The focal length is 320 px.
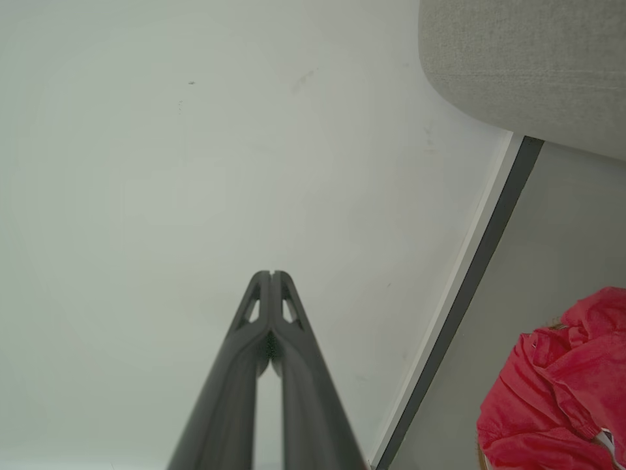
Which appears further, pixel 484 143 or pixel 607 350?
pixel 484 143

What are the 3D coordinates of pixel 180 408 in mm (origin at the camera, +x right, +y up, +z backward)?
(-338, -441, -729)

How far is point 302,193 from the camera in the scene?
1.857ft

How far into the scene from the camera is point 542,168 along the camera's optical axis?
0.61 m

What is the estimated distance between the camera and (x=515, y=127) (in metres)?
0.31

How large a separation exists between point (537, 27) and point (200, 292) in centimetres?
59.5

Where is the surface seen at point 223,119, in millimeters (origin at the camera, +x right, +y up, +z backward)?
(-143, 182, -499)

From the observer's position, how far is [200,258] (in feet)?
1.91

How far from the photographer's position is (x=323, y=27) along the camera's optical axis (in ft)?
1.56

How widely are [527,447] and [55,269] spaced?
811mm

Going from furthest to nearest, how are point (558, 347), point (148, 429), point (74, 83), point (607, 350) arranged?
point (148, 429) → point (74, 83) → point (558, 347) → point (607, 350)

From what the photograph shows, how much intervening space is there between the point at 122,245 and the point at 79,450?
26.59 inches

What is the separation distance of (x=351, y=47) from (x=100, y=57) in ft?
1.21

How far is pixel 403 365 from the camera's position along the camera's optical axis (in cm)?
77.4

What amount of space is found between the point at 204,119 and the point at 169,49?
0.336ft

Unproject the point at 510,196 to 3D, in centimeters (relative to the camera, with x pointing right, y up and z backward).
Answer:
(36.0, 7.0, -62.6)

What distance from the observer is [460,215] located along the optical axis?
24.98 inches

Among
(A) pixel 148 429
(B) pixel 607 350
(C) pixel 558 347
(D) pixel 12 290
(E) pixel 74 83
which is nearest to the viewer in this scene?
(B) pixel 607 350

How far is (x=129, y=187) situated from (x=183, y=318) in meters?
0.29

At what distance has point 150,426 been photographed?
0.74 m

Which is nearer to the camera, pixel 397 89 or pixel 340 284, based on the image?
pixel 397 89

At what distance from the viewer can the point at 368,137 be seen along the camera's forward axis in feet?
1.80

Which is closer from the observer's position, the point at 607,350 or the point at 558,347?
the point at 607,350
